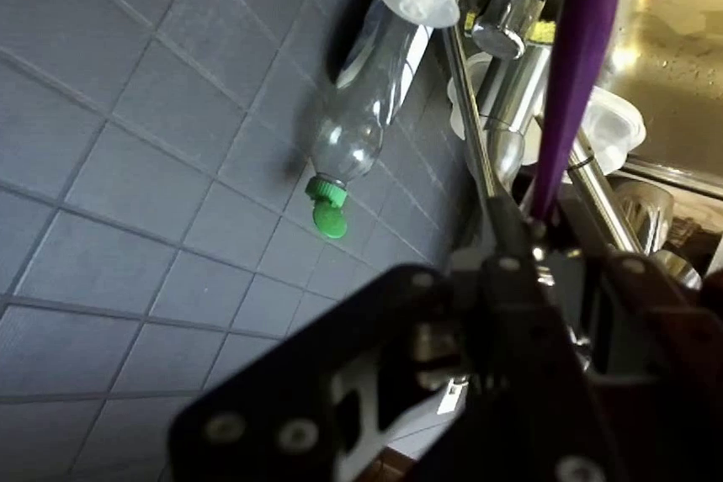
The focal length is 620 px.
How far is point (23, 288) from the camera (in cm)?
29.6
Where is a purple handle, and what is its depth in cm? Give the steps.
Position in the image: (589, 7)
Edge pixels: (550, 74), (593, 85)
Size in pixels = sqrt((593 - 550)^2 + (85 - 74)^2) = 44 px
Physical size ≈ 1.0 cm
Depth = focal length * physical size / size in pixels = 620 * 1.0 / 44 = 14.1 cm
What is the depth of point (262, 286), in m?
0.49
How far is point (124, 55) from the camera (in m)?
0.31
